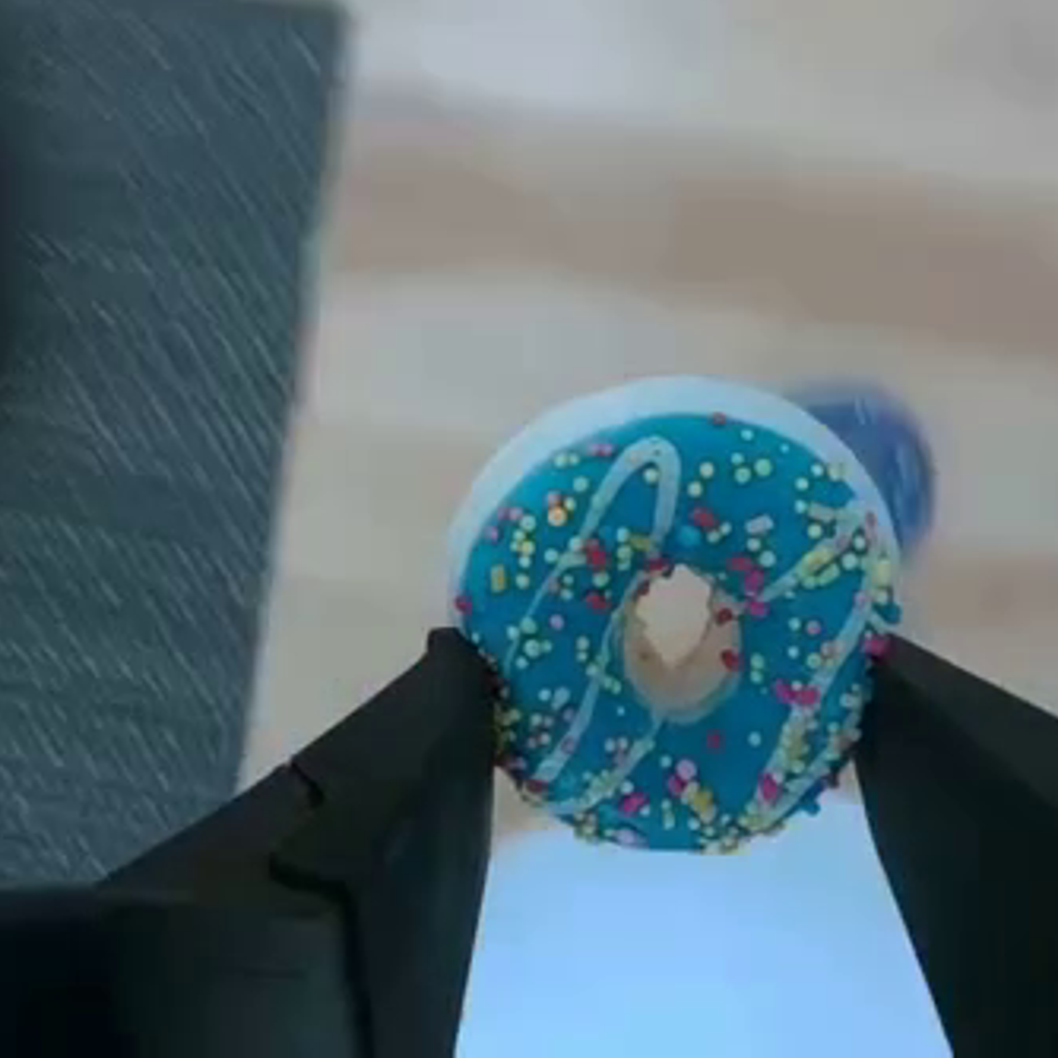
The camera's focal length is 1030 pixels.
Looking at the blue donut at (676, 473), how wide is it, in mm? I'd estimate 43 millimeters.
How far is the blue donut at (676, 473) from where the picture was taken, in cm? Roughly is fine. Roughly 10 centimeters from the viewpoint.
